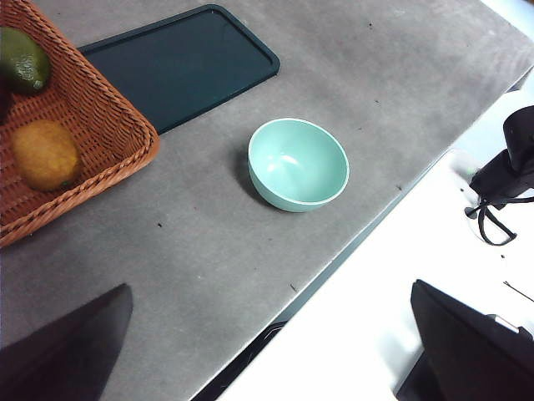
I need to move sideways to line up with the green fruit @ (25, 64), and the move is 26.0 centimetres left.
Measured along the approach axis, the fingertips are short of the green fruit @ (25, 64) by 31.6 centimetres.
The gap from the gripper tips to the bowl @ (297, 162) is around 36.9 centimetres.
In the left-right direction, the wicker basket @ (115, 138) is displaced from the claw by 17.2 centimetres left.
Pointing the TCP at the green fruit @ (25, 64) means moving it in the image up.
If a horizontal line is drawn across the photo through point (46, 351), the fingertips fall above it.
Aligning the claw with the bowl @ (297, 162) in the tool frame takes 3.0 centimetres right and 5.2 centimetres down.
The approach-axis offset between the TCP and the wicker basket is 30.6 centimetres.
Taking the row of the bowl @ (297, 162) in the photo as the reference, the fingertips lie below it.
